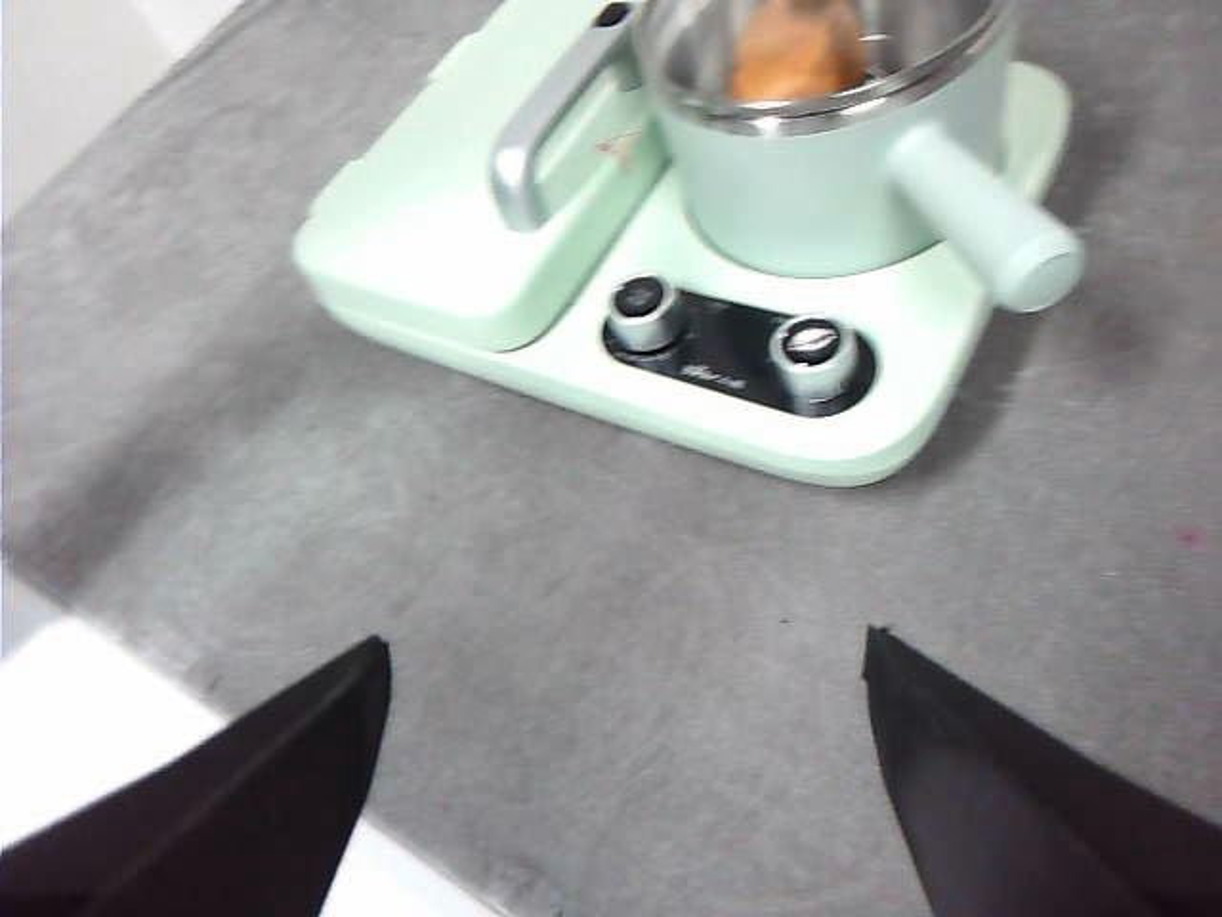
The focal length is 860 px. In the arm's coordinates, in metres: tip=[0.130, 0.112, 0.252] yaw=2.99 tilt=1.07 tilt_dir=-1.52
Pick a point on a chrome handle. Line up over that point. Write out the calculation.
Chrome handle: at (600, 46)
Going straight down, the gripper lands: below the image
Gap right in the image: about -0.047 m
Gap up in the image: about 0.364 m
Image right, in the arm's axes = (cos(yaw), sin(yaw)) = (cos(2.99), sin(2.99)) = (-0.989, 0.151)
Image up, in the arm's axes = (-sin(yaw), cos(yaw)) = (-0.151, -0.989)
Move = gap right * image right + gap up * image up = -0.047 * (-0.989, 0.151) + 0.364 * (-0.151, -0.989) = (-0.008, -0.367) m
Target = tip + move = (0.130, 0.112) + (-0.008, -0.367) = (0.122, -0.255) m
Distance to move = sqrt((-0.008)^2 + (-0.367)^2) = 0.367 m
Lined up to begin with (within 0.02 m)? 0.367 >= 0.02, so no
